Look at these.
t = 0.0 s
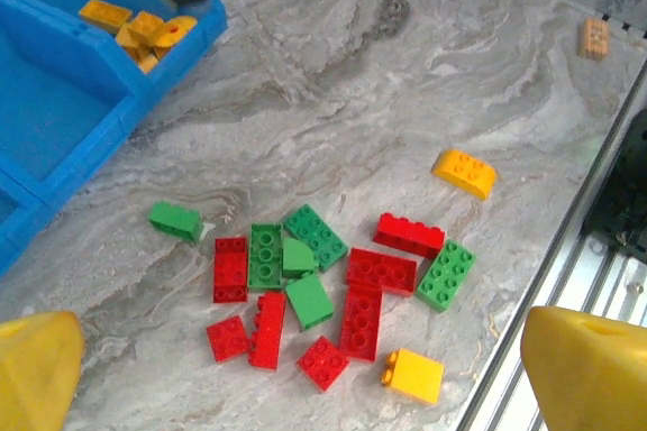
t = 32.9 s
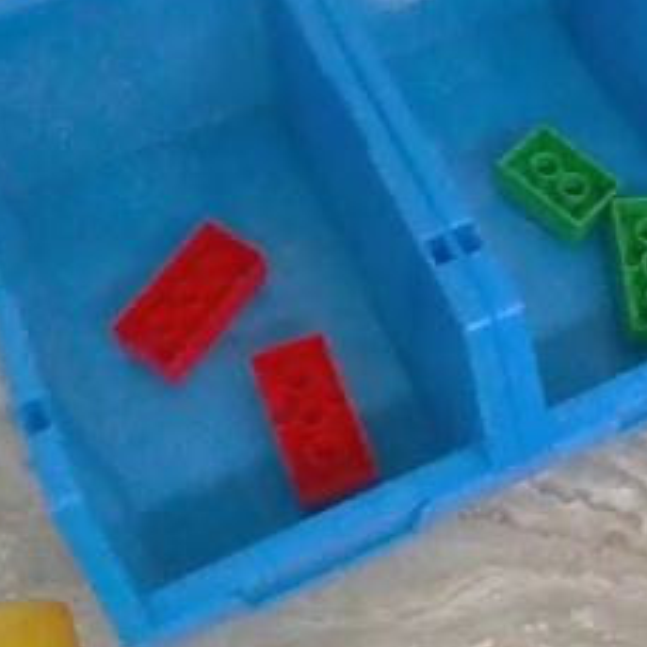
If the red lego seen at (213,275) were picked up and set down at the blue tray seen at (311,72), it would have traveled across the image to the right.
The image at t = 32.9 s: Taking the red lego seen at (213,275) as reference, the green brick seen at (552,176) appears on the right side in the photo.
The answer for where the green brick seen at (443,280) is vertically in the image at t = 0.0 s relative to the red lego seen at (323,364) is up.
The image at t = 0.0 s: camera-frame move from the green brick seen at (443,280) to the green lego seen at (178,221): 252 millimeters to the left, 54 millimeters up and 13 millimeters forward
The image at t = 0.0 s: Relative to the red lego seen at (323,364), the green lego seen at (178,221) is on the left in the image.
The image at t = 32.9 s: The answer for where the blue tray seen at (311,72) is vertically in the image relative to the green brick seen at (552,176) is up.
